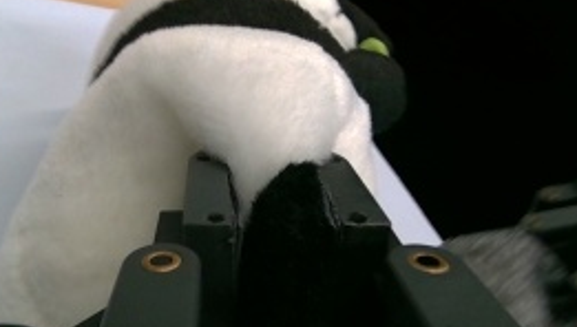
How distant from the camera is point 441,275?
0.236ft

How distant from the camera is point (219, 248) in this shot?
7.6cm

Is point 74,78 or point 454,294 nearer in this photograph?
point 454,294

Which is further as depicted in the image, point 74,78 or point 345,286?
point 74,78

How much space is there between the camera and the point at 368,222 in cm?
7.9

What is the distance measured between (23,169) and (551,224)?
0.261 meters

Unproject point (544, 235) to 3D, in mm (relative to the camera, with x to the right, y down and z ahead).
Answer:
(116, 33, 236)

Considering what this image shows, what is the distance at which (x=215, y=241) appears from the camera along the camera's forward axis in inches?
2.98

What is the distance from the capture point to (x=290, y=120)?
0.093 metres

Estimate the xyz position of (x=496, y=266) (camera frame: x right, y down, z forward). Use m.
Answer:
(0.087, 0.044, 0.216)

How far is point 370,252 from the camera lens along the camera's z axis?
7.9 centimetres

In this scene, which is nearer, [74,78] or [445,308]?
[445,308]

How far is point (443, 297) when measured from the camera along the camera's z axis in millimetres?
67

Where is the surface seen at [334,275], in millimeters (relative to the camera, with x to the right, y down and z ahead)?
(7, 18, 79)

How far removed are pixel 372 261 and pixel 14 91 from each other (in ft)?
0.844

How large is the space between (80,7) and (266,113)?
1.059 ft

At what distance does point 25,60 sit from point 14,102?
38 millimetres

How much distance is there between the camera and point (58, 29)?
31.9 centimetres

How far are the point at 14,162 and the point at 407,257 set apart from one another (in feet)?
0.746

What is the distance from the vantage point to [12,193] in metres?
0.225

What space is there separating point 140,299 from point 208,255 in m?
0.017
